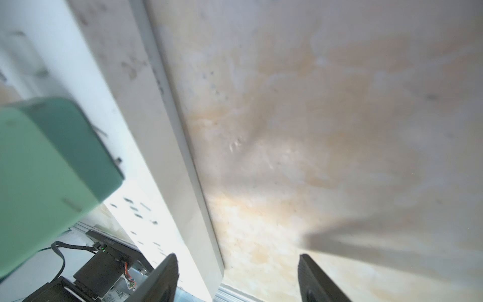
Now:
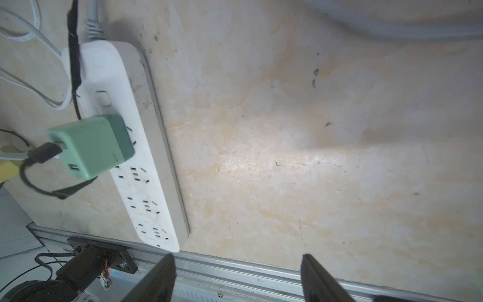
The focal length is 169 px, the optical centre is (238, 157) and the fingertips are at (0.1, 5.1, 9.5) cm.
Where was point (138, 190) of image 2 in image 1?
[143, 227]
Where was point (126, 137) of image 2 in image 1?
[98, 150]
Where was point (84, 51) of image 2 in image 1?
out of view
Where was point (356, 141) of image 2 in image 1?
out of view
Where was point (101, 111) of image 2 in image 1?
[37, 88]
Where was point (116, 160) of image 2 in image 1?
[77, 208]
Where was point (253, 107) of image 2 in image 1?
out of view
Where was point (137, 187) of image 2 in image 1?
[141, 224]
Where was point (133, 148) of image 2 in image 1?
[119, 169]
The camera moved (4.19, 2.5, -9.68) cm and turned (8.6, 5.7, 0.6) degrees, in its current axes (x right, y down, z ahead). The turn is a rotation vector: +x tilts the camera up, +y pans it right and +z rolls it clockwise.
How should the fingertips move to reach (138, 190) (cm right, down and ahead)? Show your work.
Same point in image 1: (143, 227)
Lens distortion: small
Corrected for the turn = (143, 227) rotated by (-8.6, -5.7, -0.6) degrees = (111, 266)
Disparity in y = 266 - 190 = 76 px
Pixels from centre = 266 - 157 = 109 px
Depth = (focal length · move down - pixels from centre · move ahead) / disparity = (169 · 2.5 - 109 · (-9.68)) / 76 = (422.5 - (-1055.12)) / 76 = 1477.62 / 76 = 19.4 cm
Right of the camera ≈ -11.5 cm
Down from the camera ≈ 3.6 cm
Offset = (right, down, depth) - fingertips = (-11.5, 3.6, 19.4) - (0.1, 5.1, 9.5) = (-11.6, -1.5, 9.9) cm
Would closing now pinch that exact spot? no
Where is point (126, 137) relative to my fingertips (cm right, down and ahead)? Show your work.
Same point in image 1: (98, 150)
Lens distortion: small
Corrected for the turn = (98, 150) rotated by (-8.6, -5.7, -0.6) degrees = (66, 178)
Disparity in x = 66 - 126 = -60 px
Pixels from centre = 66 - 238 = -172 px
Depth = (focal length · move right - pixels from centre · move ahead) / disparity = (169 · 4.19 - (-172) · (-9.68)) / (-60) = (708.11 - 1664.96) / (-60) = -956.85 / (-60) = 15.9 cm
Right of the camera ≈ -10.6 cm
Down from the camera ≈ -1.7 cm
Offset = (right, down, depth) - fingertips = (-10.6, -1.7, 15.9) - (0.1, 5.1, 9.5) = (-10.7, -6.8, 6.4) cm
Would closing now pinch that exact spot? no
